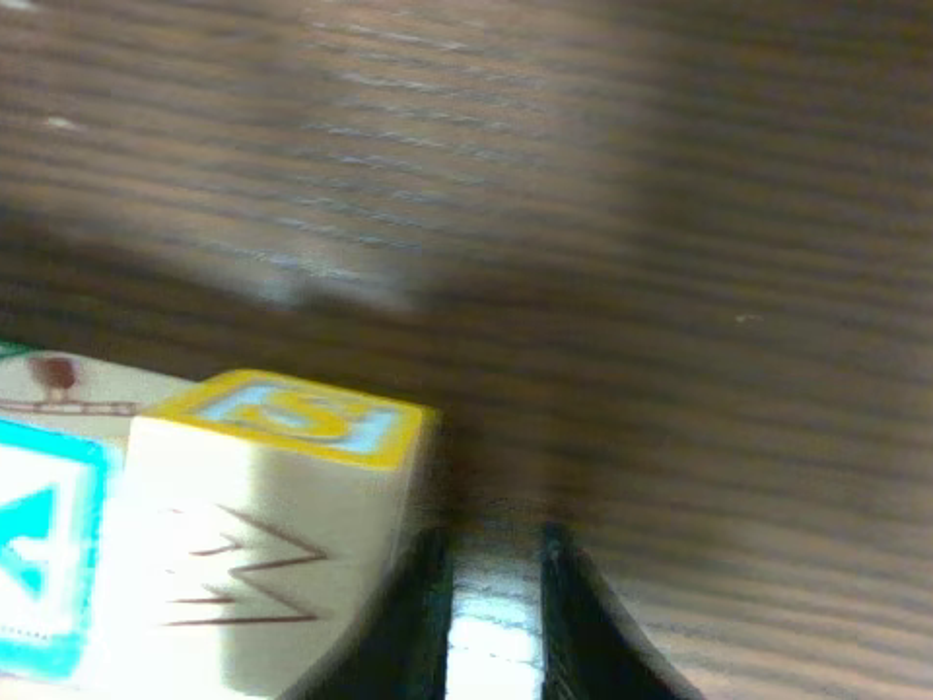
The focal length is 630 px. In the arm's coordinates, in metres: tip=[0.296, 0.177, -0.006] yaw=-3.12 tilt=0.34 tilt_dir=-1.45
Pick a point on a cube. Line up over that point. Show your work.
Cube: at (253, 543)
Going straight down, the gripper lands at: (478, 563)
Offset right in the image ≈ -0.024 m
Offset up in the image ≈ 0.016 m
Image right, in the arm's axes = (cos(yaw), sin(yaw)) = (cos(-3.12), sin(-3.12)) = (-1.000, -0.022)
Image up, in the arm's axes = (-sin(yaw), cos(yaw)) = (0.022, -1.000)
Move = offset right × image right + offset up × image up = -0.024 × (-1.000, -0.022) + 0.016 × (0.022, -1.000) = (0.024, -0.015) m
Goal = tip + move = (0.296, 0.177) + (0.024, -0.015) = (0.320, 0.162) m
Distance to move = √(0.024² + (-0.015)²) = 0.028 m
Lined up to begin with (within 0.02 m)? 0.028 ≥ 0.02, so no
